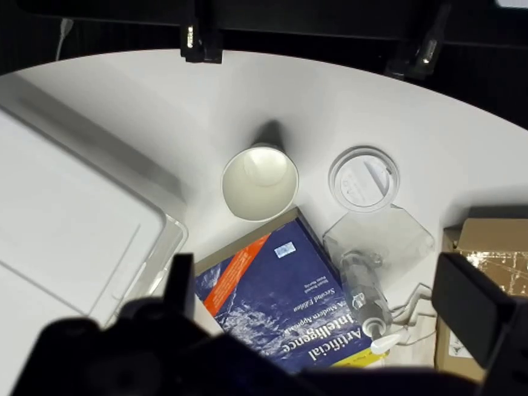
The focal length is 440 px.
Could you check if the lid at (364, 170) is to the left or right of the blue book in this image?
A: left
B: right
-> B: right
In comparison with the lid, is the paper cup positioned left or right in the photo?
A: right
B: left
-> B: left
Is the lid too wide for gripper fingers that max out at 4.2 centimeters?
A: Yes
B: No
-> A: Yes
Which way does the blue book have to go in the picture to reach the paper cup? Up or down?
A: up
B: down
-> A: up
